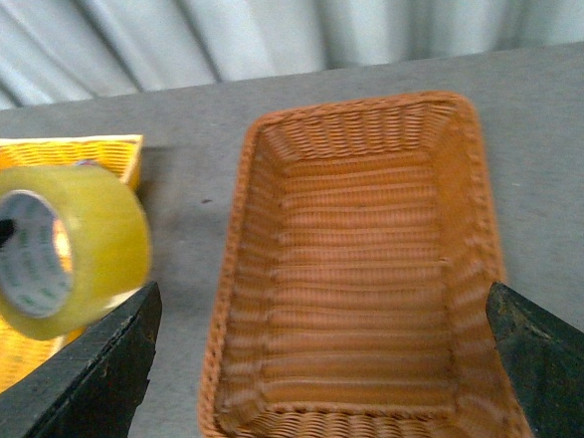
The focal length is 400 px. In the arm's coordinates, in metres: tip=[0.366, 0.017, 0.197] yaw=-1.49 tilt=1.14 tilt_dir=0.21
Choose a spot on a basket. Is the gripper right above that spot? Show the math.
Basket: pixel (350, 330)
Going straight down, the gripper lands at: (383, 418)
Offset right in the picture ≈ -0.020 m
Offset up in the picture ≈ 0.073 m
Picture right, in the arm's axes = (cos(yaw), sin(yaw)) = (cos(-1.49), sin(-1.49)) = (0.081, -0.997)
Picture up, in the arm's axes = (-sin(yaw), cos(yaw)) = (0.997, 0.081)
Move = offset right · picture right + offset up · picture up = -0.020 · (0.081, -0.997) + 0.073 · (0.997, 0.081) = (0.071, 0.026) m
New position = tip + move = (0.366, 0.017) + (0.071, 0.026) = (0.437, 0.043) m
Length of the move = √(0.071² + 0.026²) = 0.076 m
Lined up (within 0.02 m)? 0.076 ≥ 0.02, so no
